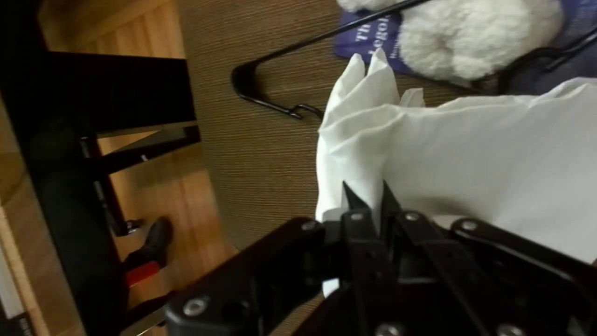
- Compare the depth of the spot at (454, 32) and the spot at (17, 253); which is closer to the camera?
- That would be the spot at (454, 32).
- Camera distance of the spot at (511, 63)?
- Depth: 0.276 m.
- Is the spot at (221, 201) further away from the camera than the spot at (462, 190)?
- yes
- The spot at (369, 253) or the spot at (333, 195), which one's closer?
- That would be the spot at (369, 253).
